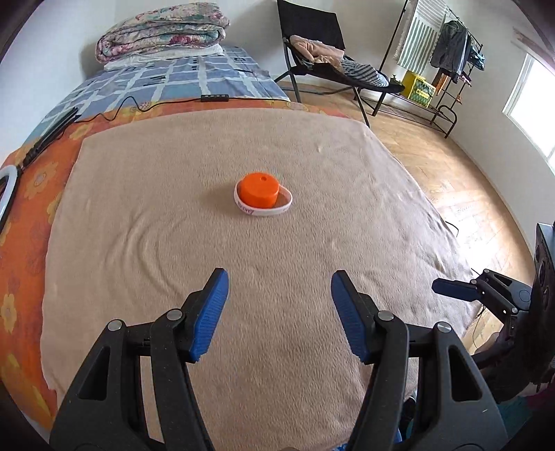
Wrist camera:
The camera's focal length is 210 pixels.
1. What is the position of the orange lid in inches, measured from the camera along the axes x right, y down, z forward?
(-0.9, -1.4, 9.8)
